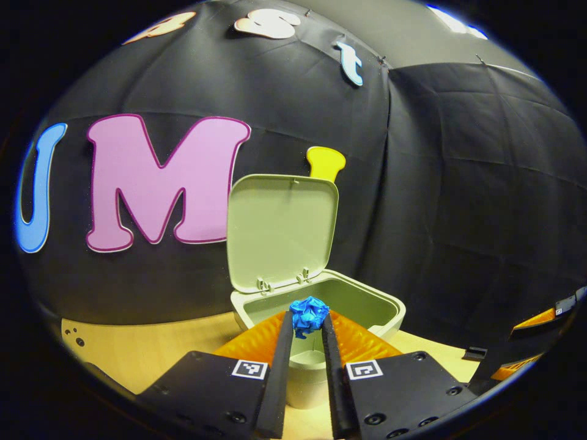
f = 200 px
### Who is nearer to the camera, the blue crumpled paper at column 309, row 315 or the surface at column 374, row 272?
The blue crumpled paper at column 309, row 315

### Determine the distance from the surface at column 263, row 194 to the blue crumpled paper at column 309, row 315. (Unit: centimetres) Round it.
19 cm

### What distance separates the surface at column 263, row 194 from the camera, in centimetres? Round it.
27 cm

### What's the difference between how far the surface at column 421, row 234 is and how far the surface at column 326, row 322 is from the camera, in centimetres? Round it.
57 cm

### How far does the camera sit from the surface at column 443, row 341, in centimetres? Round it.
53 cm

